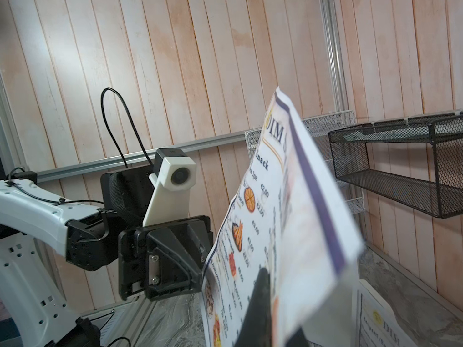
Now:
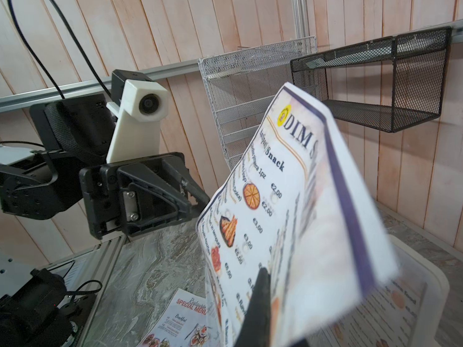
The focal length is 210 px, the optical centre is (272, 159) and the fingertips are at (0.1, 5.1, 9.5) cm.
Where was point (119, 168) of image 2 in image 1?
[149, 232]
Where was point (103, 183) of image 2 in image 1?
[134, 245]
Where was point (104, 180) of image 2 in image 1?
[135, 243]
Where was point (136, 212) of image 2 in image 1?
[158, 276]
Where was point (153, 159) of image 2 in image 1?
[179, 224]
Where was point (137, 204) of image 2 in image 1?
[159, 268]
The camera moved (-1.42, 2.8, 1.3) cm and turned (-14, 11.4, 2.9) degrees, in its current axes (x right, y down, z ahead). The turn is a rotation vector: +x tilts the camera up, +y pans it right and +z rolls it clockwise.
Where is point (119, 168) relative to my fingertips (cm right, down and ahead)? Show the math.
Match in image 1: (149, 232)
Lens distortion: small, but non-square pixels can throw off triangulation
Estimated depth ≈ 18.8 cm
Right of the camera = (x − centre x) × depth / focal length = (119 − 272) × 18.8 / 210 = -13.7 cm
Down from the camera = (y − centre y) × depth / focal length = (168 − 159) × 18.8 / 210 = 0.8 cm
From the fingertips = (right, down, depth) − fingertips = (-13.7, 0.8, 18.8) − (0.1, 5.1, 9.5) = (-13.8, -4.3, 9.3) cm
Would closing now pinch that exact spot? no
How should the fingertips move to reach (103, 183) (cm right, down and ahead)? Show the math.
Match in image 1: (134, 245)
Lens distortion: small, but non-square pixels can throw off triangulation
Estimated depth ≈ 19.3 cm
Right of the camera ≈ -15.5 cm
Down from the camera ≈ 2.0 cm
From the fingertips = (right, down, depth) − fingertips = (-15.5, 2.0, 19.3) − (0.1, 5.1, 9.5) = (-15.6, -3.1, 9.8) cm
Would closing now pinch that exact spot? no
